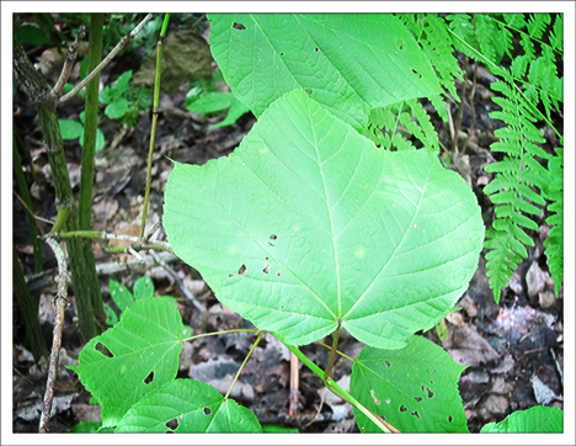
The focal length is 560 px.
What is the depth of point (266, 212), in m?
0.281
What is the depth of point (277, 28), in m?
0.291
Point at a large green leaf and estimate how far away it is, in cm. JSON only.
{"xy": [326, 231], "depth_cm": 28.1}
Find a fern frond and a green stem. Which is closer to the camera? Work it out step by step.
Fern frond: at (513, 185), depth ≈ 43.8 cm
Green stem: at (153, 125), depth ≈ 31.6 cm
Depths: 31.6 < 43.8
Answer: green stem
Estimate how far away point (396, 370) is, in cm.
32.9
